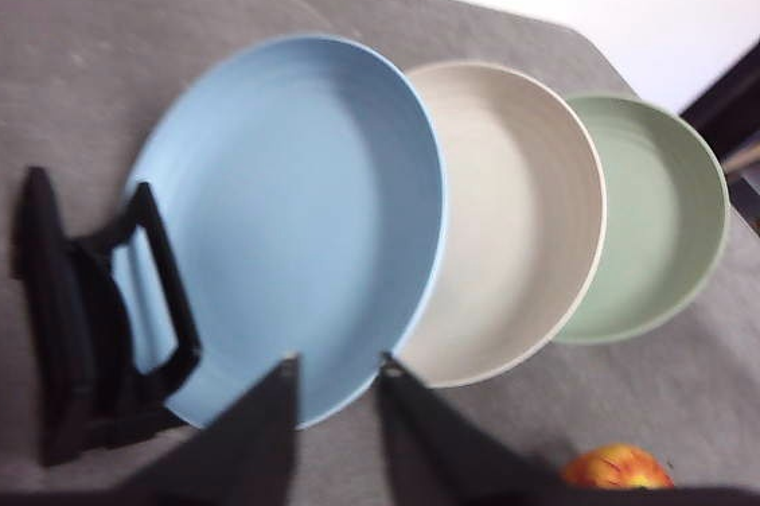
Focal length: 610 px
**Question:** As the wrist camera sees it, which direction, left or right, takes the gripper away from contact with the apple?
**Answer:** left

**Question:** To move the apple toward the frame edge it is already nearest, should the wrist yaw left or right?
**Answer:** left

**Question:** If a marble started at the plate rack near (x=74, y=330) and rolled straight toward the left edge of the photo, would it cross the photo's centre line?
**Answer:** no

